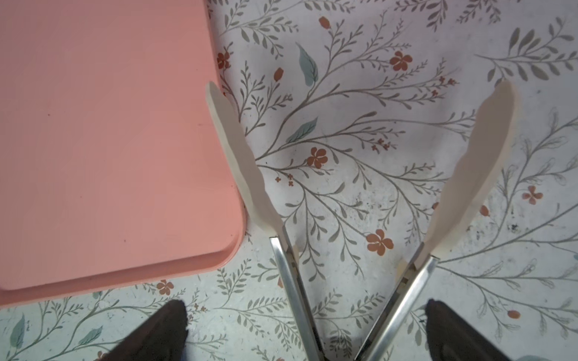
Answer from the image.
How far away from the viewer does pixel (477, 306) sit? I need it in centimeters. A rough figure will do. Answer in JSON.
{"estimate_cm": 17}

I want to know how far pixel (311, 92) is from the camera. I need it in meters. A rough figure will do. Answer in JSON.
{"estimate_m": 0.19}

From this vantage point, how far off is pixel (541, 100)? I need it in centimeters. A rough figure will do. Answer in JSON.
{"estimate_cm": 16}

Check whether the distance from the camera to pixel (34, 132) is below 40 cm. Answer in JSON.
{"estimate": true}

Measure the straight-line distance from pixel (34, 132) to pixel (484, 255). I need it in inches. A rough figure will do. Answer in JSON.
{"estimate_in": 15}

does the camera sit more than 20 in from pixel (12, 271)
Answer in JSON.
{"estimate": false}

